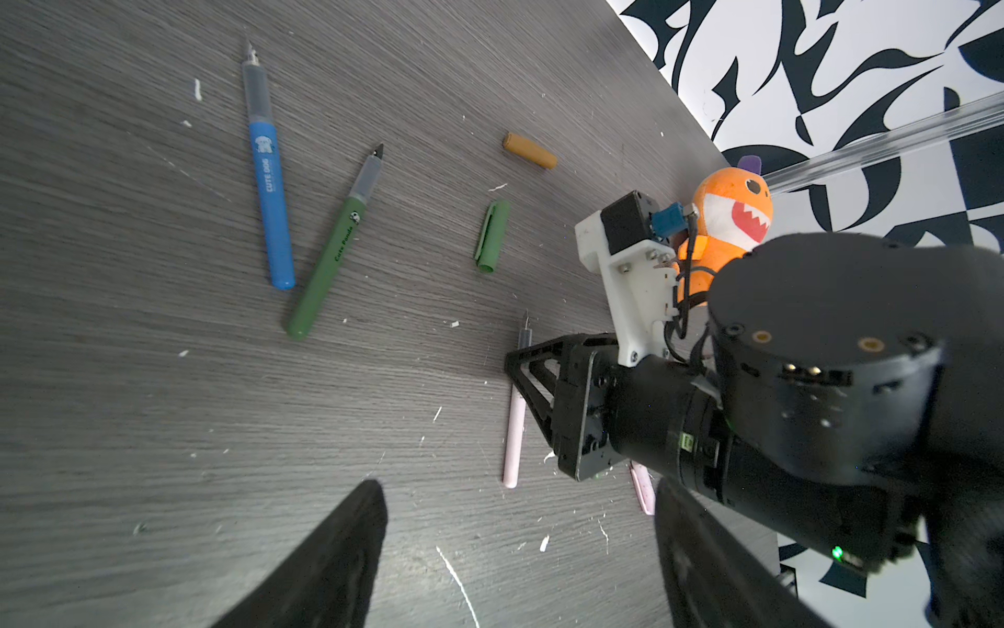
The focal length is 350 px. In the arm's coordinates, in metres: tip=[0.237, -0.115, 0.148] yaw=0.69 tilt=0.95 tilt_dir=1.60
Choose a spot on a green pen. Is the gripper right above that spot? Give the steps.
Green pen: at (331, 255)
Where the gripper would land: (350, 444)
Gap right in the picture: about -0.023 m
Gap up in the picture: about 0.095 m
Picture right, in the arm's axes = (cos(yaw), sin(yaw)) = (cos(0.69), sin(0.69)) = (0.771, 0.637)
Picture up, in the arm's axes = (-sin(yaw), cos(yaw)) = (-0.637, 0.771)
Move = gap right * picture right + gap up * picture up = -0.023 * (0.771, 0.637) + 0.095 * (-0.637, 0.771) = (-0.078, 0.059) m
New position = tip + move = (0.237, -0.115) + (-0.078, 0.059) = (0.159, -0.056) m
Distance to move = sqrt((-0.078)^2 + 0.059^2) = 0.098 m
Lined up (within 0.02 m)? 0.098 >= 0.02, so no
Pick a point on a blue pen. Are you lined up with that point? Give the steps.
Blue pen: at (268, 179)
Where the gripper would land: (350, 444)
Gap right in the picture: about -0.055 m
Gap up in the picture: about 0.125 m
Picture right, in the arm's axes = (cos(yaw), sin(yaw)) = (cos(0.69), sin(0.69)) = (0.771, 0.637)
Picture up, in the arm's axes = (-sin(yaw), cos(yaw)) = (-0.637, 0.771)
Move = gap right * picture right + gap up * picture up = -0.055 * (0.771, 0.637) + 0.125 * (-0.637, 0.771) = (-0.122, 0.061) m
New position = tip + move = (0.237, -0.115) + (-0.122, 0.061) = (0.115, -0.054) m
Distance to move = sqrt((-0.122)^2 + 0.061^2) = 0.136 m
Lined up (within 0.02 m)? 0.136 >= 0.02, so no
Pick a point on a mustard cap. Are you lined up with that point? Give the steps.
Mustard cap: at (529, 150)
Where the gripper would land: (350, 444)
Gap right in the picture: about 0.125 m
Gap up in the picture: about 0.219 m
Picture right, in the arm's axes = (cos(yaw), sin(yaw)) = (cos(0.69), sin(0.69)) = (0.771, 0.637)
Picture up, in the arm's axes = (-sin(yaw), cos(yaw)) = (-0.637, 0.771)
Move = gap right * picture right + gap up * picture up = 0.125 * (0.771, 0.637) + 0.219 * (-0.637, 0.771) = (-0.043, 0.248) m
New position = tip + move = (0.237, -0.115) + (-0.043, 0.248) = (0.194, 0.133) m
Distance to move = sqrt((-0.043)^2 + 0.248^2) = 0.252 m
Lined up (within 0.02 m)? 0.252 >= 0.02, so no
